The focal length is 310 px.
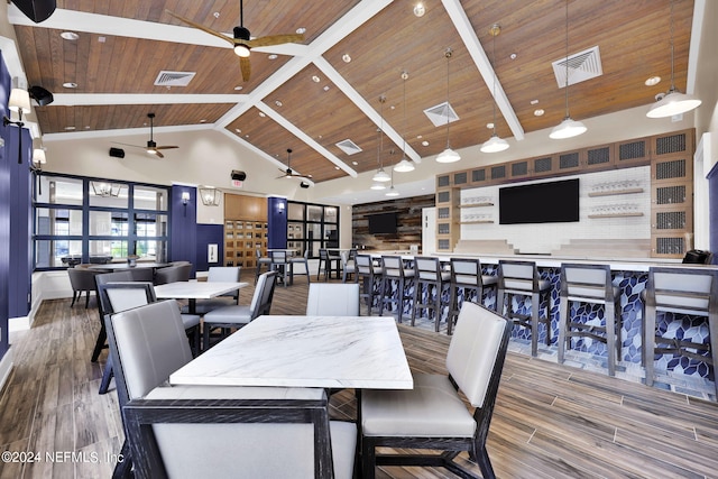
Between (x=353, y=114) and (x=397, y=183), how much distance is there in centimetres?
233

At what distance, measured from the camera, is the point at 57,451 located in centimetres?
178

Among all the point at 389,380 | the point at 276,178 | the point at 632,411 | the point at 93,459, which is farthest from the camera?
the point at 276,178

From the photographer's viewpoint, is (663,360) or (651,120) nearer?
(663,360)

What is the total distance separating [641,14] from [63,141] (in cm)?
1051

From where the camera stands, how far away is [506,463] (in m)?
1.68

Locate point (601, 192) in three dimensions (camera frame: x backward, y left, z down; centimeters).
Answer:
(-551, -434, -84)

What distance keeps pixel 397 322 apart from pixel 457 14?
4283 millimetres

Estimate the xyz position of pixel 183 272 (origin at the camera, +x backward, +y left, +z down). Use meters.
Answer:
(-5.20, 2.96, 0.55)

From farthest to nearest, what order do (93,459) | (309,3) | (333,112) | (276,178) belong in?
(276,178), (333,112), (309,3), (93,459)

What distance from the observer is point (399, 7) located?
4.27 m

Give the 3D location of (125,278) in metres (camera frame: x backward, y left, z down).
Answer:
(-3.36, 2.55, 0.43)

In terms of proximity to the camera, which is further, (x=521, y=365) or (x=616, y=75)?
(x=616, y=75)

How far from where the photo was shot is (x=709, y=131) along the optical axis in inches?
144

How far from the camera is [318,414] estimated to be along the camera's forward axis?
0.59 metres

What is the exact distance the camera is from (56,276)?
6590mm

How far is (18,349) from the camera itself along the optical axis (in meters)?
3.42

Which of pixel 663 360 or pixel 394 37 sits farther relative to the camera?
pixel 394 37

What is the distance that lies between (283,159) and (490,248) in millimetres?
7020

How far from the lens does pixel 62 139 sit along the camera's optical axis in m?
6.85

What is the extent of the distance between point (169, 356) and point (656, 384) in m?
3.65

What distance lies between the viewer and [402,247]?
34.9 feet

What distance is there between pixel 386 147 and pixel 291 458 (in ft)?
25.8
